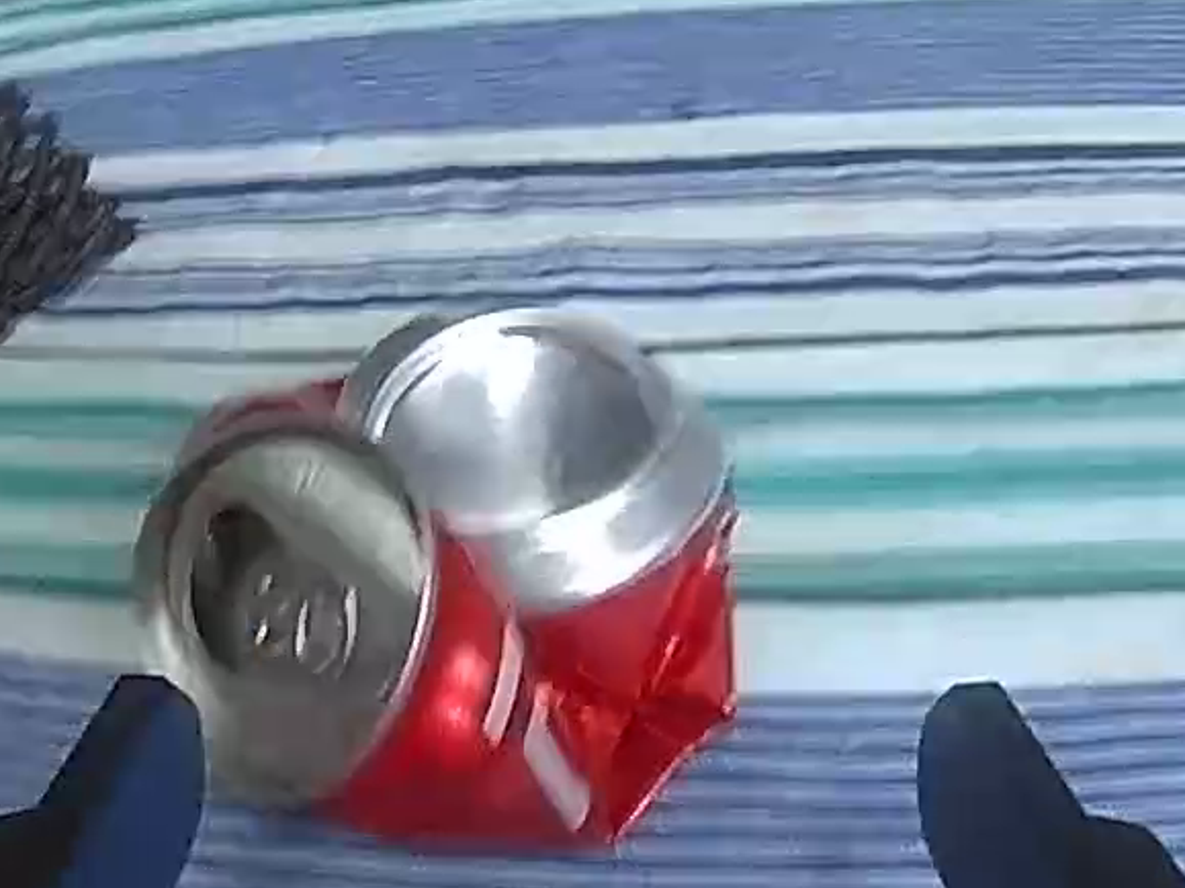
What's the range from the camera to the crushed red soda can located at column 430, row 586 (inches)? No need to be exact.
6 in
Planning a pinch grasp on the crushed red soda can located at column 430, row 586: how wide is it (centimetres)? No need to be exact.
8 cm
